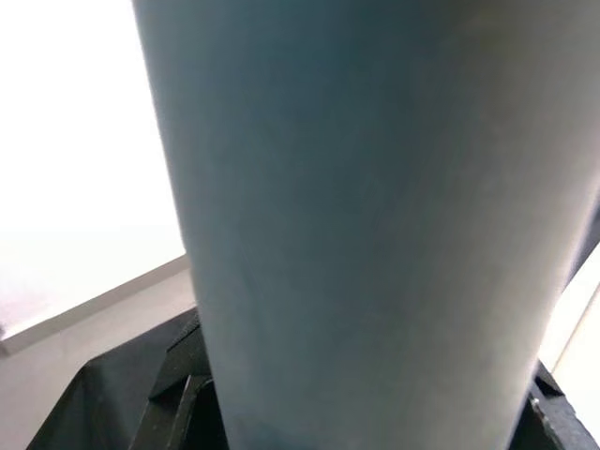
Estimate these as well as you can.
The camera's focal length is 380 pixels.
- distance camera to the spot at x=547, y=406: 64 millimeters.
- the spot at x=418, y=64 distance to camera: 39 millimeters.
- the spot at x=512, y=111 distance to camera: 41 millimeters.
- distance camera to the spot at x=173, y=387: 66 millimeters.
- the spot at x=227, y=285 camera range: 55 millimeters.
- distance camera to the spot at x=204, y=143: 47 millimeters.
